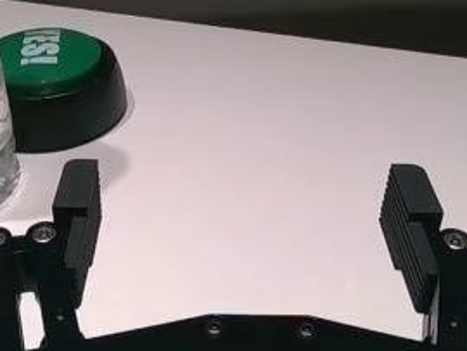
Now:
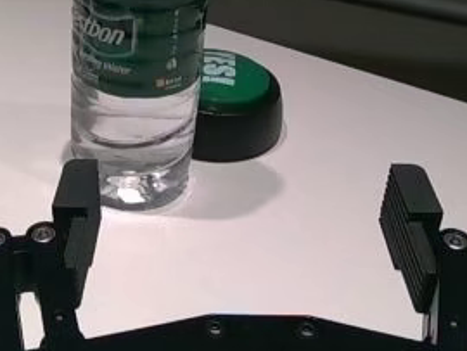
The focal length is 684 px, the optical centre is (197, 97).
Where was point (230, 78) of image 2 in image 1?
[53, 56]
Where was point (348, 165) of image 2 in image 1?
[203, 127]
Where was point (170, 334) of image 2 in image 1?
on the gripper
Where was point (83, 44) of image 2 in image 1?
out of view
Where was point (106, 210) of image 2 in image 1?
out of view
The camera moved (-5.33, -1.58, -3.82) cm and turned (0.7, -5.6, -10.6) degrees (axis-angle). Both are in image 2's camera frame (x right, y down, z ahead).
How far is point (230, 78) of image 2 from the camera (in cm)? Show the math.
Match in image 1: (53, 56)
Lens distortion: small
Without the rotation = (53, 56) rotated by (-0.7, 5.6, 10.6) degrees = (130, 46)
Shift in x = 130 - 230 = -100 px
Pixels from centre = 130 - 197 = -67 px
Depth = (focal length * move right - pixels from centre * move ahead) / shift = (684 * (-5.33) - (-67) * (-3.82)) / (-100) = (-3645.72 - 255.94) / (-100) = -3901.66 / (-100) = 39.0 cm
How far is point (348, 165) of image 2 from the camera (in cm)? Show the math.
Match in image 1: (203, 127)
Lens distortion: small
Without the rotation = (203, 127) rotated by (-0.7, 5.6, 10.6) degrees = (263, 142)
Shift in x = 263 - 348 = -85 px
Pixels from centre = 263 - 197 = 66 px
Depth = (focal length * move right - pixels from centre * move ahead) / shift = (684 * (-5.33) - 66 * (-3.82)) / (-85) = (-3645.72 - (-252.12)) / (-85) = -3393.6 / (-85) = 39.9 cm
